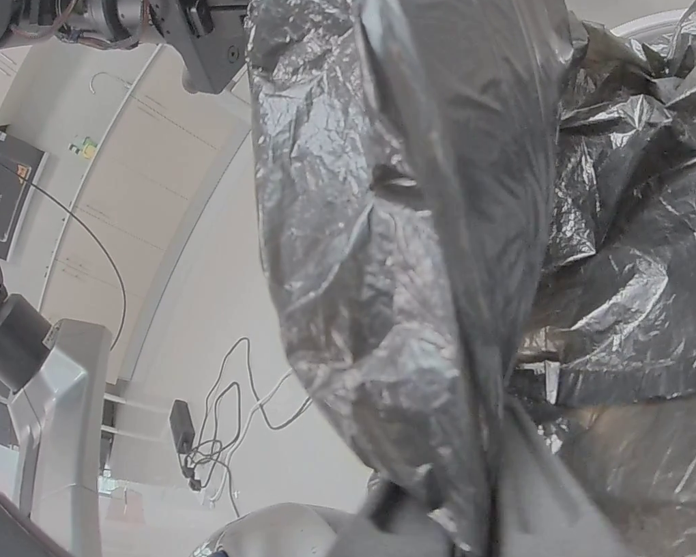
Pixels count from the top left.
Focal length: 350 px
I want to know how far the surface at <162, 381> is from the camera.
around 1.66 m
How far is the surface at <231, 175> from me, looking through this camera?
around 2.14 m
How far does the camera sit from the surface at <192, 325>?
around 1.56 m
